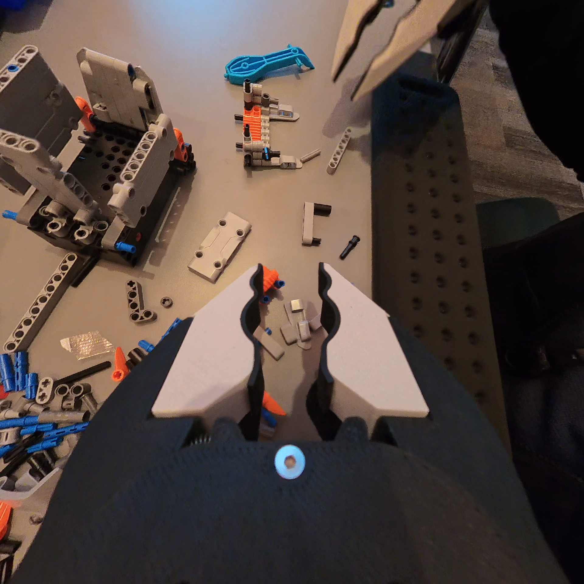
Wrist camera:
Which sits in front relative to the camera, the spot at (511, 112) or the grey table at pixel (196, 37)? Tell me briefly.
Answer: Closer: the grey table at pixel (196, 37)
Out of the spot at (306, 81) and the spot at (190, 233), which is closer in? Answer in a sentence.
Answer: That would be the spot at (190, 233).
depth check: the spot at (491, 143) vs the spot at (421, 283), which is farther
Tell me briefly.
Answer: Looks like the spot at (491, 143).
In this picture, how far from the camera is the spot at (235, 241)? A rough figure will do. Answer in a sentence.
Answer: I'd say 8 inches.
